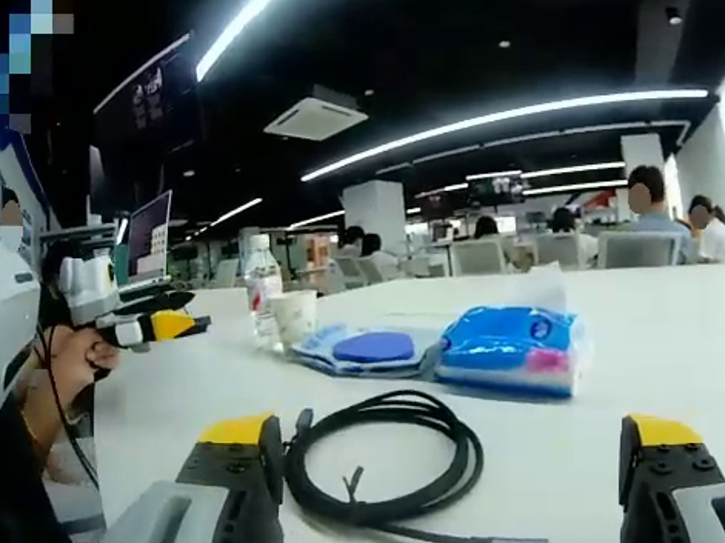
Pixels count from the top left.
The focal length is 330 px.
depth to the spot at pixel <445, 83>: 320 cm
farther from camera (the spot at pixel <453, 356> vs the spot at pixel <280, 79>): the spot at pixel <280, 79>
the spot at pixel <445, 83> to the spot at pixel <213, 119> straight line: 284 cm
